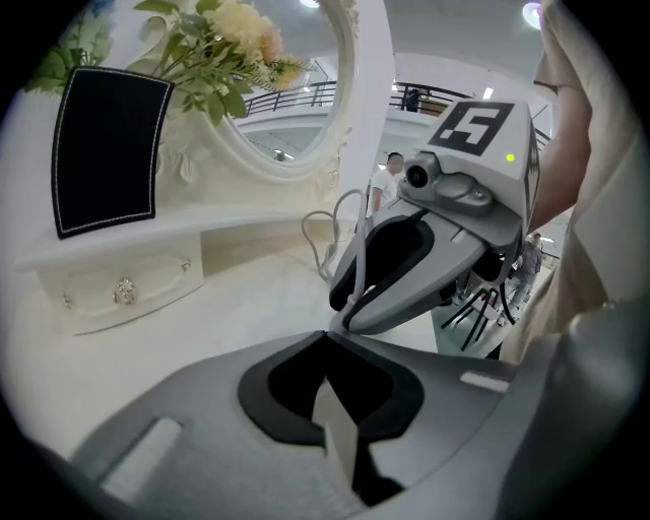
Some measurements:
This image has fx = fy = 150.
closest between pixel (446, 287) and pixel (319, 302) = pixel (446, 287)
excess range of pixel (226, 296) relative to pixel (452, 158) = 9.6 cm
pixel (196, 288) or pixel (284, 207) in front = pixel (196, 288)
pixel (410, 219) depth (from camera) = 11.1 cm
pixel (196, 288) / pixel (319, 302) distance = 16.3 cm
